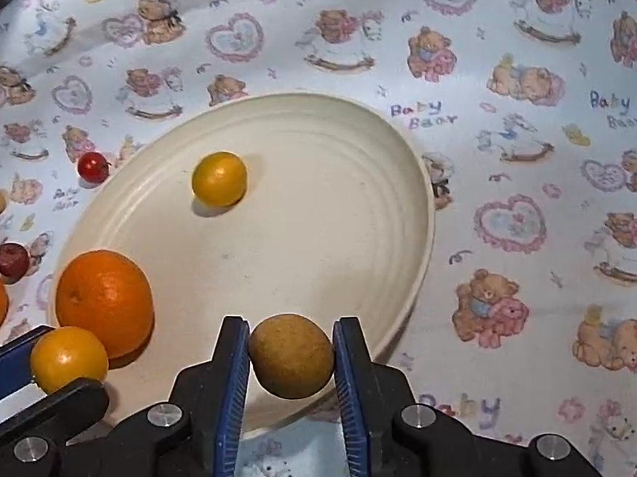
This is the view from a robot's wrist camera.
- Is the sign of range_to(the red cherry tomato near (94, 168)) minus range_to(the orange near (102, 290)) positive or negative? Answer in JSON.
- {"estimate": "positive"}
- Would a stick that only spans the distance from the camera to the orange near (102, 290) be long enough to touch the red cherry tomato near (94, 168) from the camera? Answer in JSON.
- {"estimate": "no"}
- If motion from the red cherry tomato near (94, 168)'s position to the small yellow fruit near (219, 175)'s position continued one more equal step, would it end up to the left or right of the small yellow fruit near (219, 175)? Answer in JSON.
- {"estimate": "right"}
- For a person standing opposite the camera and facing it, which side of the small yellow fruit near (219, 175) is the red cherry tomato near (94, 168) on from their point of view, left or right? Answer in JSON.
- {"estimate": "right"}
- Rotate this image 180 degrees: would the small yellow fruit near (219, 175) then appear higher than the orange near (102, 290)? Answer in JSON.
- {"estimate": "no"}
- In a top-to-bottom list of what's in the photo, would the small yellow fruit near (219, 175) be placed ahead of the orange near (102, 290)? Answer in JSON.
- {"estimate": "yes"}
